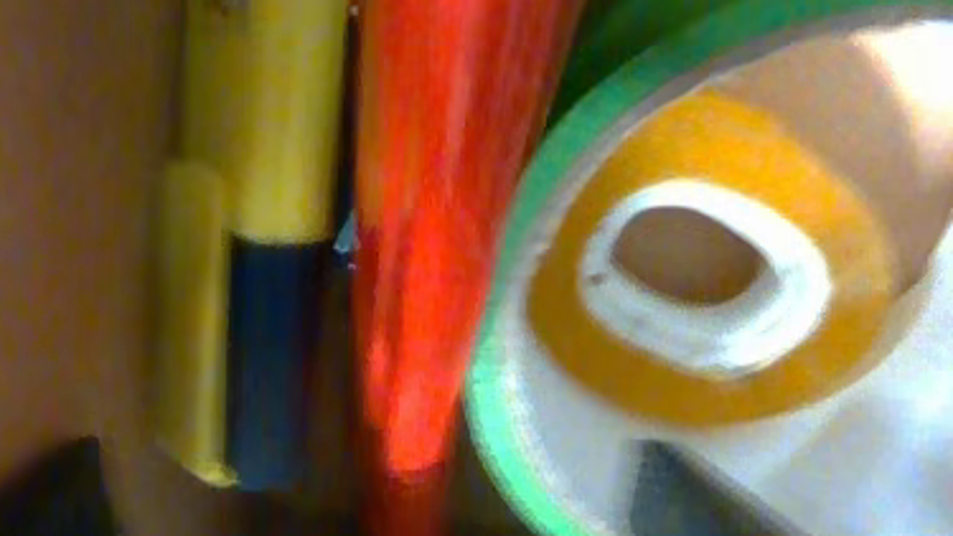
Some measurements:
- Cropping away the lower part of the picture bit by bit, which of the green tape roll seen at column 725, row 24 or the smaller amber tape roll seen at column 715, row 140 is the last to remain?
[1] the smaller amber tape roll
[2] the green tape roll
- [2] the green tape roll
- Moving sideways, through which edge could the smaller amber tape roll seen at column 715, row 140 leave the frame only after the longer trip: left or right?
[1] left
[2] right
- [1] left
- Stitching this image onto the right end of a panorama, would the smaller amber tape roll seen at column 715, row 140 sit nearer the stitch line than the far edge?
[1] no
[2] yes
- [1] no
